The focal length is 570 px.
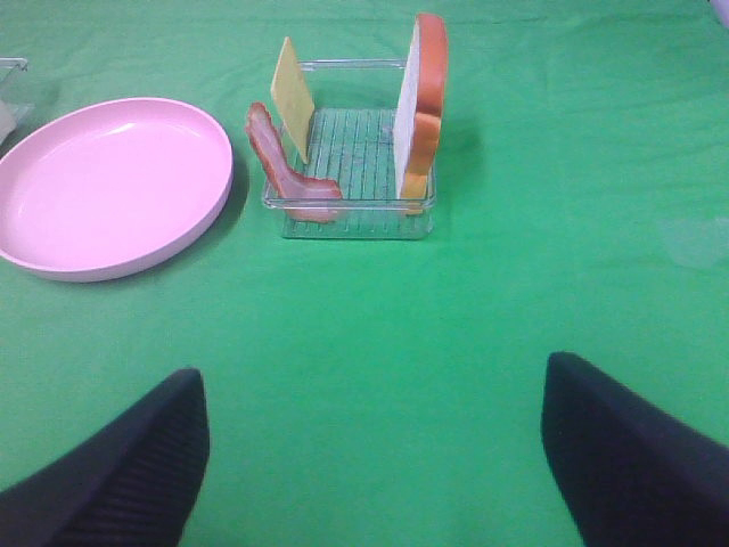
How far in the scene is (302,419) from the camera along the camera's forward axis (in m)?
0.367

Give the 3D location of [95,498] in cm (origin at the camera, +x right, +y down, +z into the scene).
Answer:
(-3.5, 3.2, 7.4)

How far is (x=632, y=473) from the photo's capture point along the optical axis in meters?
0.086

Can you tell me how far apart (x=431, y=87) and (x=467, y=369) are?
19.4 centimetres

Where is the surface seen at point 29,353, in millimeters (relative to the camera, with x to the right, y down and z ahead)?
(-238, 71, 408)

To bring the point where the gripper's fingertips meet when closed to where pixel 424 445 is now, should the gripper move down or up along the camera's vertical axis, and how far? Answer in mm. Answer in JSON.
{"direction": "down", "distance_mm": 79}

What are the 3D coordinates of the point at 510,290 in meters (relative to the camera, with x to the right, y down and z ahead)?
(0.108, 0.027, 0.422)

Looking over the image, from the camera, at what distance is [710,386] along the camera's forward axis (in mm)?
368

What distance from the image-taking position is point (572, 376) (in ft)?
0.346

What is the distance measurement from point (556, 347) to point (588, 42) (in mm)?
393

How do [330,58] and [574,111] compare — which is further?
[330,58]

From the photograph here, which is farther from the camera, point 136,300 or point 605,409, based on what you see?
point 136,300

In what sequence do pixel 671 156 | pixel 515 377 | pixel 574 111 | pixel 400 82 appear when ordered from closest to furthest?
pixel 515 377 < pixel 671 156 < pixel 574 111 < pixel 400 82

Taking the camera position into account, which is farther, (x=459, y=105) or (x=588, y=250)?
(x=459, y=105)

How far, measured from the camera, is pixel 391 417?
364 millimetres

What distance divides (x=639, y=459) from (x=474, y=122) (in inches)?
19.49

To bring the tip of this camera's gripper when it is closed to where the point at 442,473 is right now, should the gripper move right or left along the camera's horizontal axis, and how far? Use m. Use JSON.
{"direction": "right", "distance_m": 0.042}

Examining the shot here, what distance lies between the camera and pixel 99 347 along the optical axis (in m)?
0.409

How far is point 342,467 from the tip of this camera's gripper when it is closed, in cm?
24.9

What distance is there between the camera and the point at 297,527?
32.7cm

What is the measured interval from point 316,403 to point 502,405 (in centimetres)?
12.0

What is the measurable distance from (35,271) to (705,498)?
1.483 ft

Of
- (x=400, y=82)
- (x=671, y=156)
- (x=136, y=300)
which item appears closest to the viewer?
(x=136, y=300)

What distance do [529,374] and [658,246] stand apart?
0.159 metres

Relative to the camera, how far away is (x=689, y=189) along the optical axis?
0.479m

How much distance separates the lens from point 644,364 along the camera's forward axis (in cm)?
38.0

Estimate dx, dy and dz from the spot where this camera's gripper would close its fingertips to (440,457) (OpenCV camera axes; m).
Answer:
(0.041, 0.085, 0.231)
